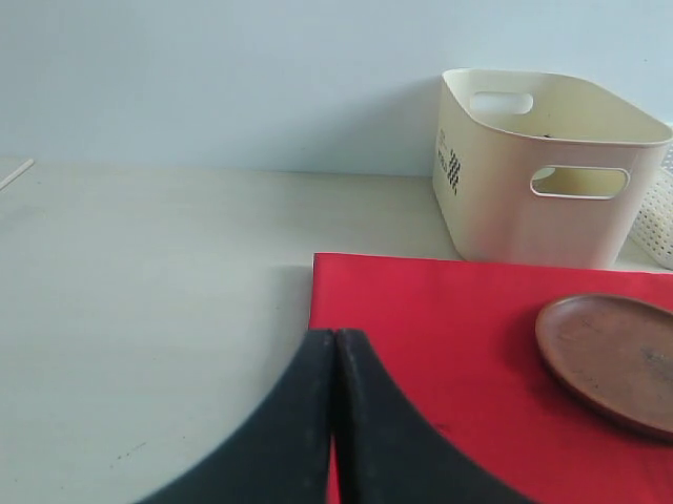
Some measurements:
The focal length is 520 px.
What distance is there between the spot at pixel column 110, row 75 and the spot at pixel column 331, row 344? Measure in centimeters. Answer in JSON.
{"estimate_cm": 60.7}
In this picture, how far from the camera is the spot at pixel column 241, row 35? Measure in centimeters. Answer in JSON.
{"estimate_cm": 59.1}
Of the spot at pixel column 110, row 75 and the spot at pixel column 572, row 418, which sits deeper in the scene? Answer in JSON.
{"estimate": "spot at pixel column 110, row 75"}
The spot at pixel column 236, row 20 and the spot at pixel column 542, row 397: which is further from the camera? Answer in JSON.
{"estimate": "spot at pixel column 236, row 20"}
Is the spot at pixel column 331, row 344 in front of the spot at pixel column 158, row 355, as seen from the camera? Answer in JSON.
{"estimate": true}
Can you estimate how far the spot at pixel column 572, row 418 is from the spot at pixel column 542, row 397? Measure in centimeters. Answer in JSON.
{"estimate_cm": 2.2}
